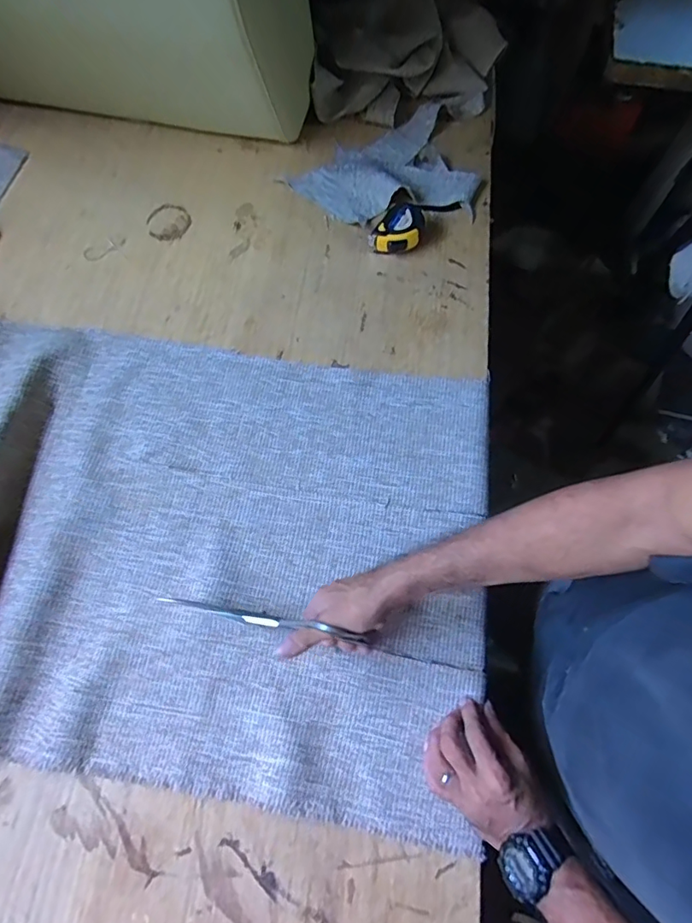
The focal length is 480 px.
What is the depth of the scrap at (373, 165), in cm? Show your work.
Endpoints: (291, 188), (442, 104)
Real span: about 29.6 cm
Apparent span = sqrt((442 - 291)^2 + (188 - 104)^2) = 173 px
Distance = focal length * real span / apparent span = 480 * 29.6 / 173 = 82.1 cm
